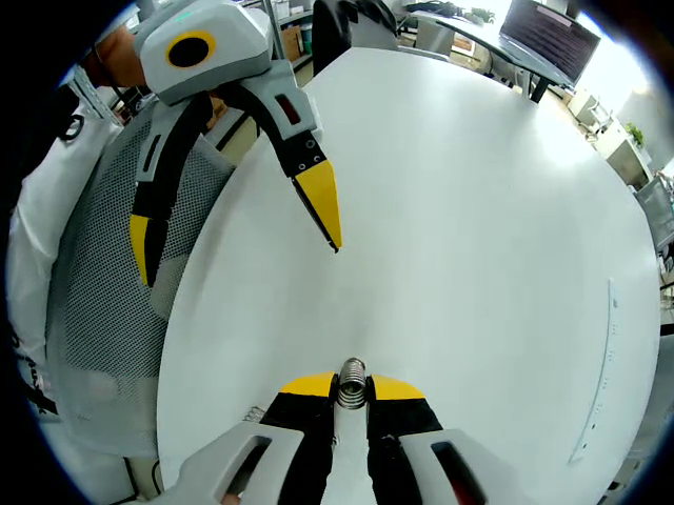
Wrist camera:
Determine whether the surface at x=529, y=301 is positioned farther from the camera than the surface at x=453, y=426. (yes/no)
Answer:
Yes
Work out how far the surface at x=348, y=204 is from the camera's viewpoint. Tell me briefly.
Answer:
Somewhere near 20.6 cm.
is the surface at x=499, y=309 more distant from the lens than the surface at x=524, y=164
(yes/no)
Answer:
No
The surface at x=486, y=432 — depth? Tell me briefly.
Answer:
The surface at x=486, y=432 sits about 13.8 cm away.
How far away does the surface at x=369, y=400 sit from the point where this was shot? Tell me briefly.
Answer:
Its depth is about 8.7 cm.
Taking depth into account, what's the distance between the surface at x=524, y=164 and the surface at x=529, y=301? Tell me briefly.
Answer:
Close to 19.9 cm.
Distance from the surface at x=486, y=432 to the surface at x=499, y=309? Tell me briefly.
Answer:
Close to 12.2 cm.
